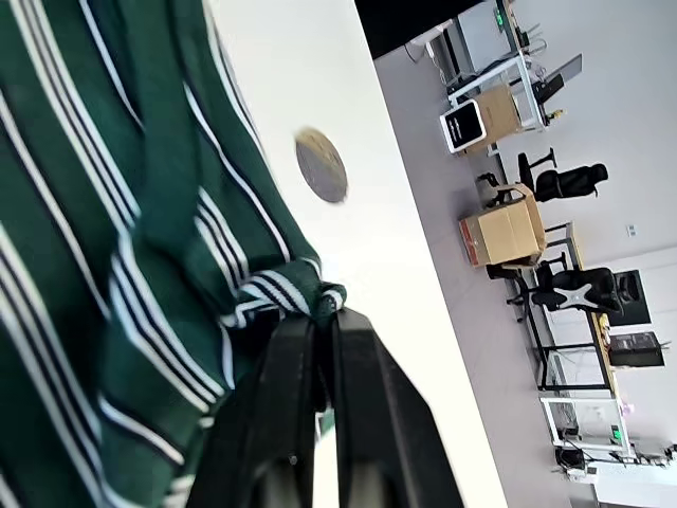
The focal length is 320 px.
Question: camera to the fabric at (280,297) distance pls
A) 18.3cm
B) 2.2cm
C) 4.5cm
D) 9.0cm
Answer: D

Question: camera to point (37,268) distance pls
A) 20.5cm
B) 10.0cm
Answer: B

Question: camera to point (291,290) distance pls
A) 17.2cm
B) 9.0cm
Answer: B

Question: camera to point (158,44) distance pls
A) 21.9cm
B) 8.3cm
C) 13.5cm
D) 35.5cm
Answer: C

